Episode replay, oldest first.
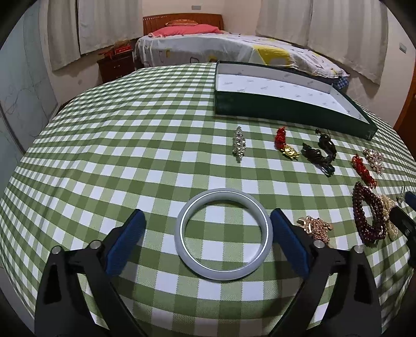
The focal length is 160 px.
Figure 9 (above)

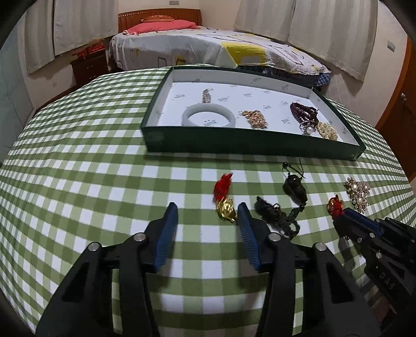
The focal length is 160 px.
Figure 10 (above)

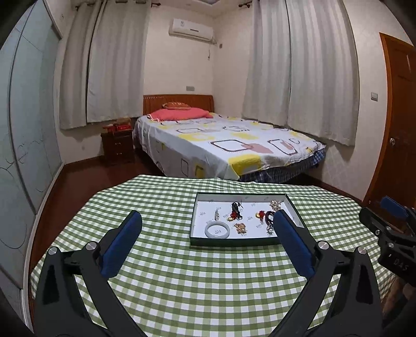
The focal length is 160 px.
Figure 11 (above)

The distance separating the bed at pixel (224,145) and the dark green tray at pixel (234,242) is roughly 68.7 centimetres.
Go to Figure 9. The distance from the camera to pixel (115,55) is 132.4 centimetres.
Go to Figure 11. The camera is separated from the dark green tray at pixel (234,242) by 36.0 centimetres.
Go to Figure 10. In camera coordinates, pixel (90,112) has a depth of 21.5 centimetres.
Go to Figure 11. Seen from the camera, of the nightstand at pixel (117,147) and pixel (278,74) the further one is the nightstand at pixel (117,147).
